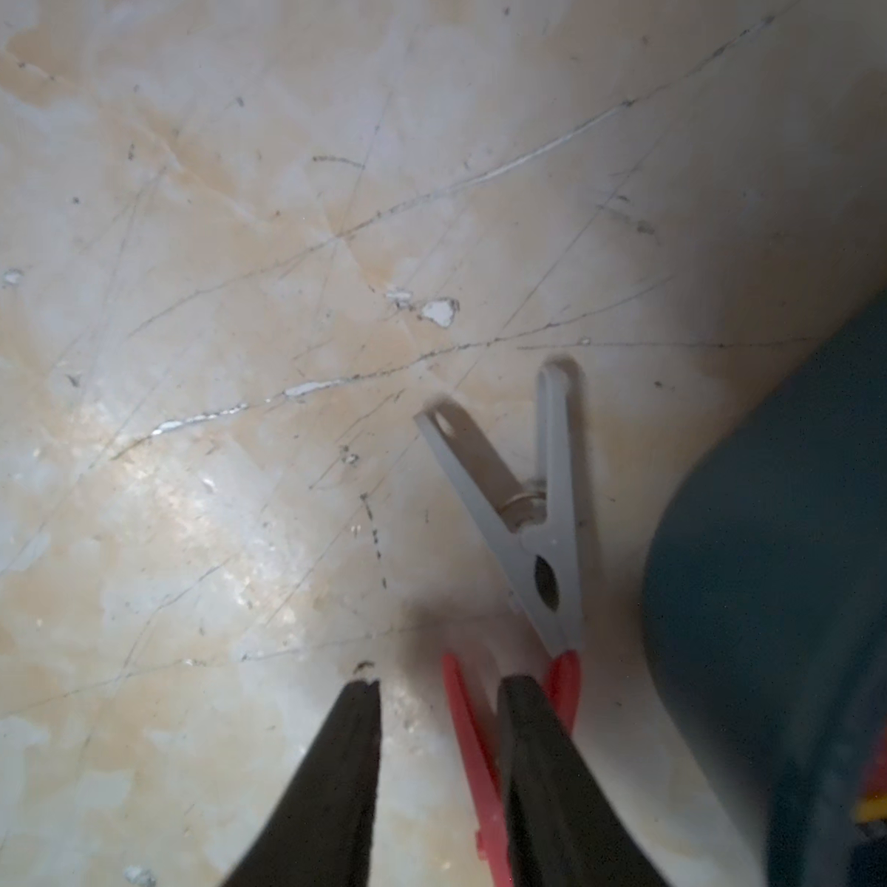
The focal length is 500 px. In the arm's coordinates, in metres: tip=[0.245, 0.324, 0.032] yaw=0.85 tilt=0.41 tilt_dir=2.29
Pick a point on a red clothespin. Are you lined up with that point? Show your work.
Red clothespin: at (466, 738)
Going straight down, the gripper lands at: (432, 668)
Offset right in the picture ≈ 0.006 m
Offset up in the picture ≈ -0.010 m
Picture right, in the arm's axes = (cos(yaw), sin(yaw)) = (cos(0.85), sin(0.85)) = (0.660, 0.751)
Picture up, in the arm's axes = (-sin(yaw), cos(yaw)) = (-0.751, 0.660)
Move = offset right * picture right + offset up * picture up = 0.006 * (0.660, 0.751) + (-0.010) * (-0.751, 0.660) = (0.011, -0.002) m
Goal = tip + move = (0.245, 0.324) + (0.011, -0.002) = (0.256, 0.322) m
Length of the move = sqrt(0.011^2 + (-0.002)^2) = 0.011 m
Lined up (within 0.02 m)? 0.011 < 0.02, so yes
